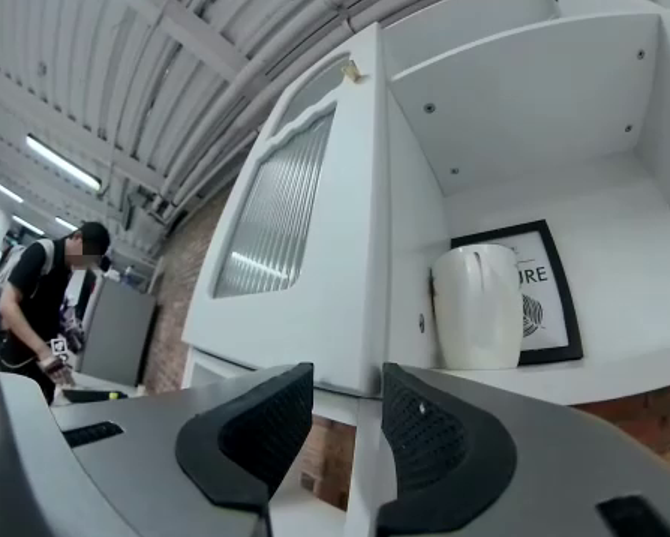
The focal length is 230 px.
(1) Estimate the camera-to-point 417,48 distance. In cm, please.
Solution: ~34.4 cm
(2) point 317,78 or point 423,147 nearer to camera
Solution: Point 423,147
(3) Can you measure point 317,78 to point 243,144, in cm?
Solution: ~121.9 cm
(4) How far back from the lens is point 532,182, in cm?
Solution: ~28.2 cm
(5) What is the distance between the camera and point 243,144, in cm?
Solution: ~136.9 cm
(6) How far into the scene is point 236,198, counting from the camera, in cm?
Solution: ~33.2 cm
